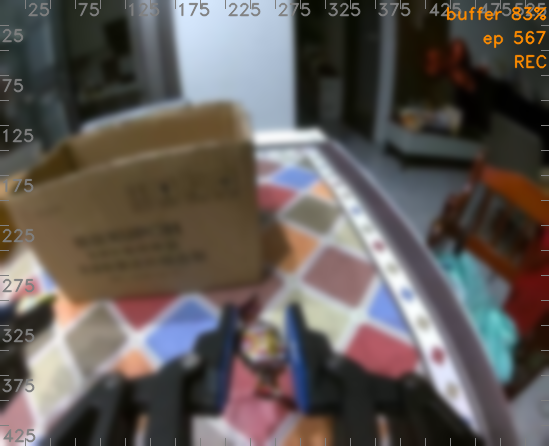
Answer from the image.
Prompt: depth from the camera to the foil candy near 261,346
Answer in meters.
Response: 0.09 metres

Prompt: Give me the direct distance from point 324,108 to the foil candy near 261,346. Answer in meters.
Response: 3.62 metres

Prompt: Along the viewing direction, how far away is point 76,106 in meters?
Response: 1.15 metres

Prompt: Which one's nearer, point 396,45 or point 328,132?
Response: point 396,45

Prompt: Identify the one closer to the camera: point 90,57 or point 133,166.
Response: point 133,166

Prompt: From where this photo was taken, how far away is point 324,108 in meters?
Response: 3.26 metres

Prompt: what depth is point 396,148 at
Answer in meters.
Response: 2.21 metres

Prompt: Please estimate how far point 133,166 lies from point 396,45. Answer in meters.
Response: 2.51 metres

